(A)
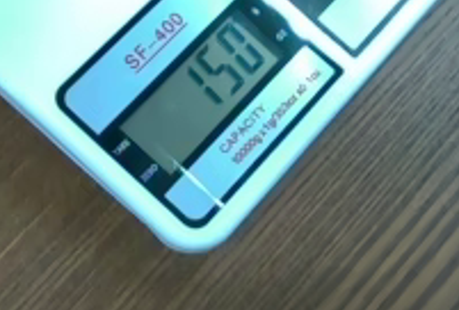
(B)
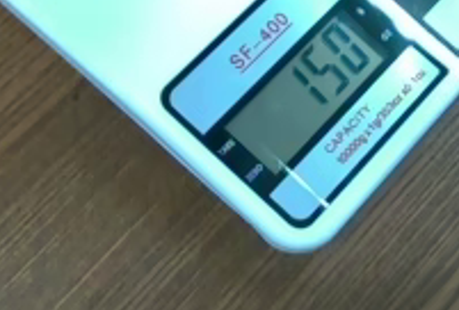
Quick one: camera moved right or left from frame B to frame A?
Right
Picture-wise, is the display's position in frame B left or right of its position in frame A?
Right
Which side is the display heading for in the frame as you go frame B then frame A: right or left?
Left
